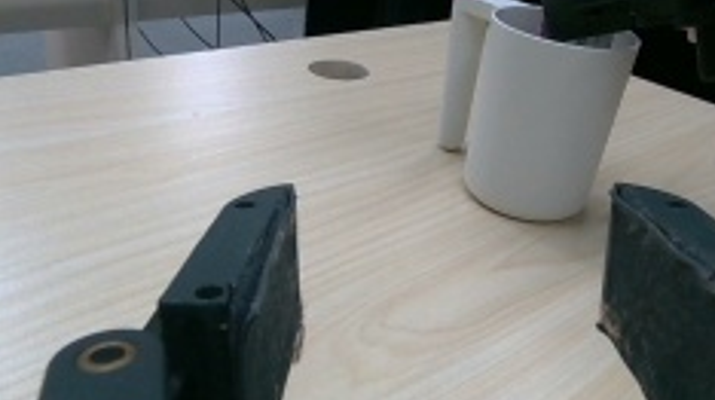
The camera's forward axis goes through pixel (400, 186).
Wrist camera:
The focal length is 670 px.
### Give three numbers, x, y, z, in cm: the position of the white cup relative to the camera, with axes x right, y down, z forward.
(7.0, -4.8, 30.8)

